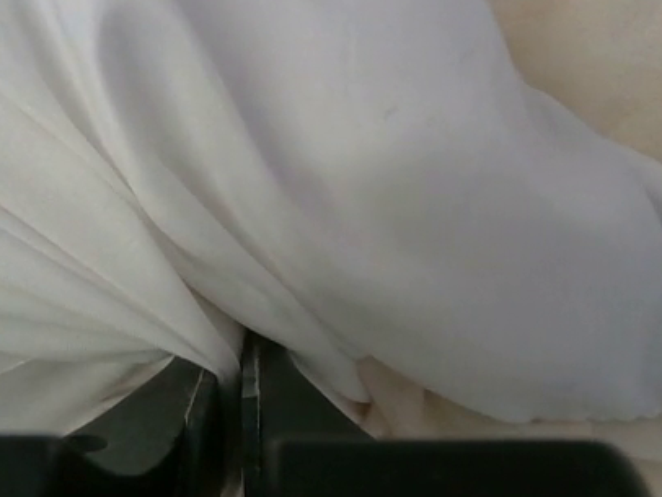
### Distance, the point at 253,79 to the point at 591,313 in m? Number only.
0.078

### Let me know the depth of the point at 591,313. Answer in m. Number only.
0.126

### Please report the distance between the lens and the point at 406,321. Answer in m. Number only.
0.123

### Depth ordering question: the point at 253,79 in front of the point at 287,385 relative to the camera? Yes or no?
no

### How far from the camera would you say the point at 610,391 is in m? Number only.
0.133

